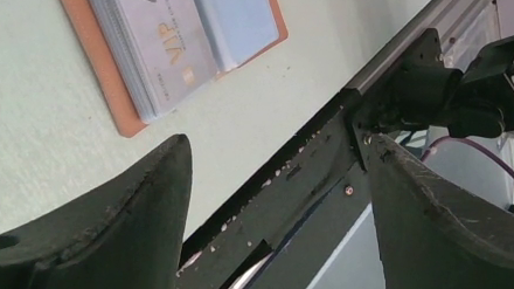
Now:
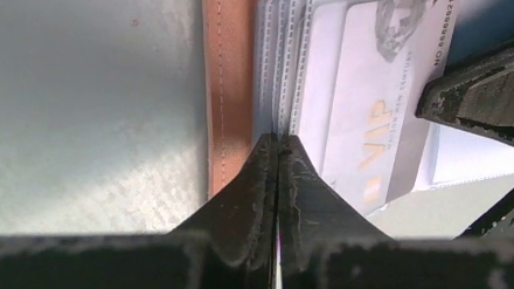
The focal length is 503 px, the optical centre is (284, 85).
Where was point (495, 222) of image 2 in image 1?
[313, 134]
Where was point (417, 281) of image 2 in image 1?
on the gripper
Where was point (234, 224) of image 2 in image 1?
on the gripper
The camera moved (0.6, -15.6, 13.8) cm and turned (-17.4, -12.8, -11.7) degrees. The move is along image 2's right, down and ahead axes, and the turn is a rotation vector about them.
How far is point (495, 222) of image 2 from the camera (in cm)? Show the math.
Same point in image 1: (313, 134)
Lens distortion: small
Without the rotation = (313, 134) rotated by (17.4, 12.8, 11.7) degrees = (435, -4)
Shift in y = -4 − 222 = -226 px
Pixels from centre = -4 − 85 = -89 px
Depth = (focal length × move down − pixels from centre × move ahead) ÷ shift = (503 × (-15.6) − (-89) × 13.8) ÷ (-226) = (-7846.8 − (-1228.2)) ÷ (-226) = -6618.6 ÷ (-226) = 29.3 cm
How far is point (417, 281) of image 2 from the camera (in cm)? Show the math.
Same point in image 1: it moves with the camera, so can't triangulate
Estimated depth ≈ 3.1 cm
